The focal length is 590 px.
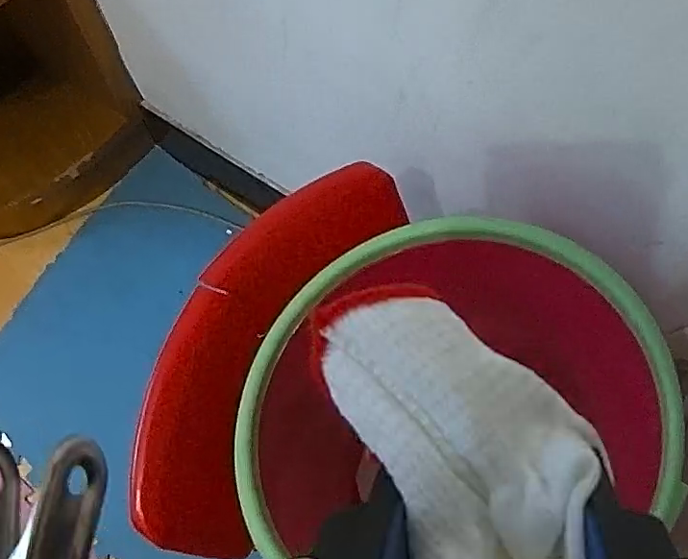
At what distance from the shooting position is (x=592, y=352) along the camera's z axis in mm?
353

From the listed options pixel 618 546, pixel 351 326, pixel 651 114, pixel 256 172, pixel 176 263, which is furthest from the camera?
pixel 176 263

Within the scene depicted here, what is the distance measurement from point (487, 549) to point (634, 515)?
0.086 feet

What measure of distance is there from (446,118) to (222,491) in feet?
1.00

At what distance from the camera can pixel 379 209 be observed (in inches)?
14.80

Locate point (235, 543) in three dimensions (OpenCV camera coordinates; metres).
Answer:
(-0.079, 0.172, 0.363)

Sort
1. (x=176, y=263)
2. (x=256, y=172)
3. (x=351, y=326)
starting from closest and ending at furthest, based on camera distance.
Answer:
(x=351, y=326) → (x=256, y=172) → (x=176, y=263)

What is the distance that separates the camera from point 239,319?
34.0cm

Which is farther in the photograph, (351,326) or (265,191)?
(265,191)

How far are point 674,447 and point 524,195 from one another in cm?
24.3

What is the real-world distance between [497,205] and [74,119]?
28.92 inches

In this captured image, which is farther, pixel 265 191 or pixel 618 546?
pixel 265 191

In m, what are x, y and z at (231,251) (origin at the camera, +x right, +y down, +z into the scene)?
(-0.067, -0.017, 0.344)

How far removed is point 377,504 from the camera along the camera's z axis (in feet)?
0.32

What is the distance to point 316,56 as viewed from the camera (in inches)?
18.75

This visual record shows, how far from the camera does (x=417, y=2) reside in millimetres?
352

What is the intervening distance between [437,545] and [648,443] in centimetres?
25.1

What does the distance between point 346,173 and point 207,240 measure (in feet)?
1.87

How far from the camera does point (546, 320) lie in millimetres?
378

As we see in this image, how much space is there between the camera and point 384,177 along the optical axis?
37.9 centimetres

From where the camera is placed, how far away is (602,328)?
12.75 inches

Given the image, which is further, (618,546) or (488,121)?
(488,121)

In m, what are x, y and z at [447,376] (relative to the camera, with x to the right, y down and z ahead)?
(0.019, 0.018, 0.105)
